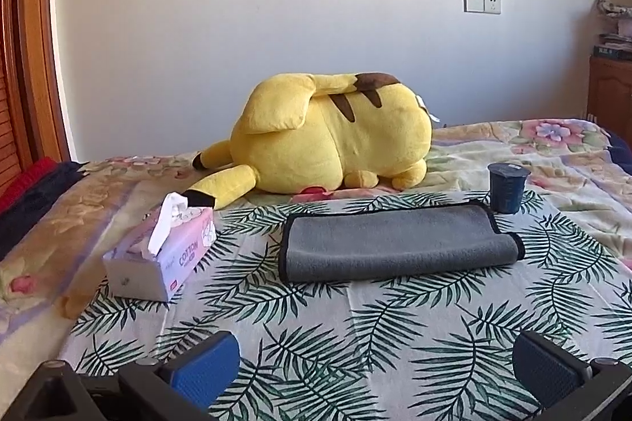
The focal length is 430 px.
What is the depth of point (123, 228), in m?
0.611
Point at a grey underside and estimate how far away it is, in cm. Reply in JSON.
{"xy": [420, 241], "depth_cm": 53.4}
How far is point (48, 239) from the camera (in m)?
0.533
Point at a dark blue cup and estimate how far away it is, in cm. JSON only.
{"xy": [506, 177], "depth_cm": 60.5}
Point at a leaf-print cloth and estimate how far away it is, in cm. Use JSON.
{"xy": [395, 365], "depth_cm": 35.0}
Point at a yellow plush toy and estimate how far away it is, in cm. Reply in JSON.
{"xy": [303, 130], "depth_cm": 71.5}
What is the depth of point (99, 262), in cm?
51.1
